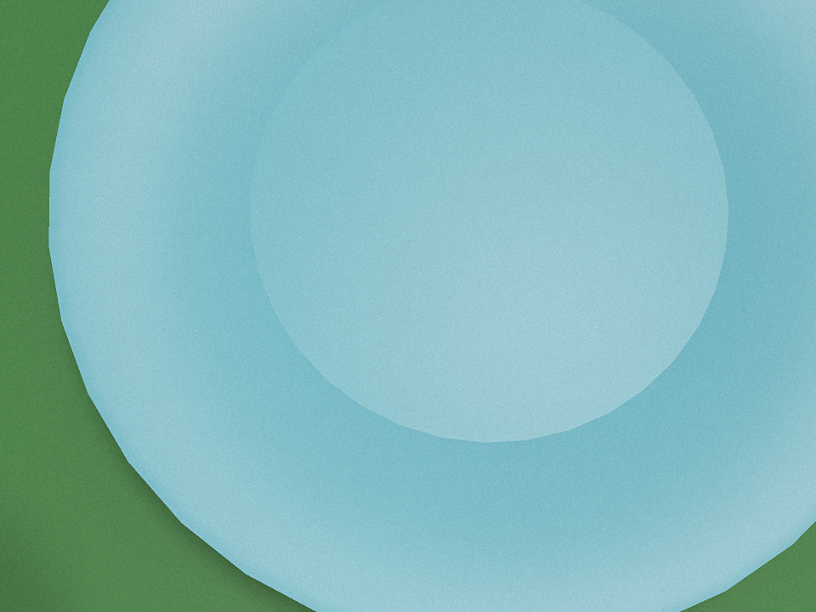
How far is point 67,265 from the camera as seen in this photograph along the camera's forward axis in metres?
0.212

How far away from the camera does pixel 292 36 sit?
232mm

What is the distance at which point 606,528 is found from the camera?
206 mm

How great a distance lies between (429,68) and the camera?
9.18 inches

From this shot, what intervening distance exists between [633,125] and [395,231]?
0.058m

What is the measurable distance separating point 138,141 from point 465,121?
2.80 inches

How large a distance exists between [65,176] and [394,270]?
0.236 feet

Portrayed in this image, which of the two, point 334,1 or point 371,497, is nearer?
point 371,497

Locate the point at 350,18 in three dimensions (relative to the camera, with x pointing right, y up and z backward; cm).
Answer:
(-1.3, 6.5, -23.5)

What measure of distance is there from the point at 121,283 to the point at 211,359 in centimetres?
2.4

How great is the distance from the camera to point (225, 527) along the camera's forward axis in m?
0.202

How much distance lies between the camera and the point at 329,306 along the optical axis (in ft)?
0.731

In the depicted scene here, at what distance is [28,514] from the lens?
0.219 metres

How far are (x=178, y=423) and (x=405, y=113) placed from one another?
3.31 inches

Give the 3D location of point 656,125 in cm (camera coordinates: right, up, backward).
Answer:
(5.5, 4.0, -23.0)

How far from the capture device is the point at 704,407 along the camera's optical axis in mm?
213

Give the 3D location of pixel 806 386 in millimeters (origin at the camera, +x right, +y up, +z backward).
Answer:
(81, -16, -210)

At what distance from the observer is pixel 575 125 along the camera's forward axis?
230 millimetres

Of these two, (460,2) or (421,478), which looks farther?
(460,2)

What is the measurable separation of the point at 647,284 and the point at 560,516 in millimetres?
54
